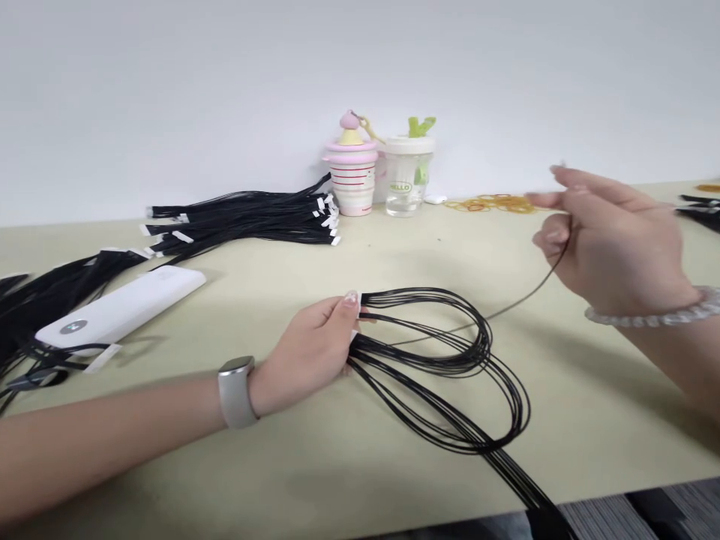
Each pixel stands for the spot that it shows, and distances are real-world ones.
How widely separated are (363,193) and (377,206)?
0.078 metres

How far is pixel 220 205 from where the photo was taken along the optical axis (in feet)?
1.664

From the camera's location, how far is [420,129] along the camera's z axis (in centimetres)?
41.0

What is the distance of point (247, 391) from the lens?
16.3 centimetres

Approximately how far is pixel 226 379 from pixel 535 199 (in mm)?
283

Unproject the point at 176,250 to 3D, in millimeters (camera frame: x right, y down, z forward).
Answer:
(-305, -44, 413)

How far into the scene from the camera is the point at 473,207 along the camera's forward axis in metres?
0.550

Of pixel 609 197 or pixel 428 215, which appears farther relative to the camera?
pixel 428 215

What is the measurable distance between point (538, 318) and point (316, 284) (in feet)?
0.865

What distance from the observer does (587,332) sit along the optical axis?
0.253 metres

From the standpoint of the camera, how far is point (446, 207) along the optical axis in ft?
1.824

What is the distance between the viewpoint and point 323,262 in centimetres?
36.9

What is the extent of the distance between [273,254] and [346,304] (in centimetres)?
24.0

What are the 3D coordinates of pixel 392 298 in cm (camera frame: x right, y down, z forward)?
(3.0, 3.4, 22.6)

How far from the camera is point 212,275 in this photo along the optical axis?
0.354 m

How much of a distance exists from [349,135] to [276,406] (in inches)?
19.65

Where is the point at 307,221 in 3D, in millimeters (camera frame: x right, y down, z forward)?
(-98, -121, 458)

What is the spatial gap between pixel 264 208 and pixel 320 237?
15.9cm

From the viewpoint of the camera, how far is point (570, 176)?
0.593 feet
